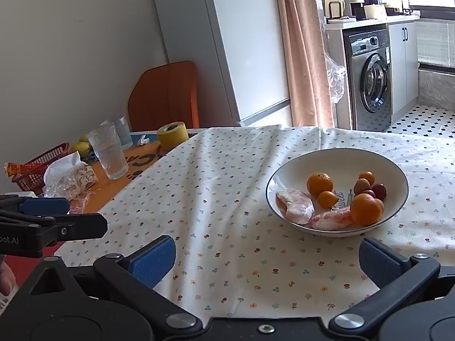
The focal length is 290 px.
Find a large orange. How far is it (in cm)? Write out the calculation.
Location: (366, 210)
Endpoints: (349, 210), (383, 210)
Apparent size = 383 - 349 = 34 px
Physical size ≈ 4.1 cm
Distance = focal length * physical size / apparent size = 290 * 4.1 / 34 = 35.0 cm
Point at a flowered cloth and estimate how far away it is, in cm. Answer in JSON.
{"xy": [219, 185], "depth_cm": 52.4}
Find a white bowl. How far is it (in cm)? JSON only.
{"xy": [392, 166], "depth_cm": 41.4}
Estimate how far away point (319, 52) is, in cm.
135.3
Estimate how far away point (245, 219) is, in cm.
42.6
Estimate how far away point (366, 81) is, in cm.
181.7
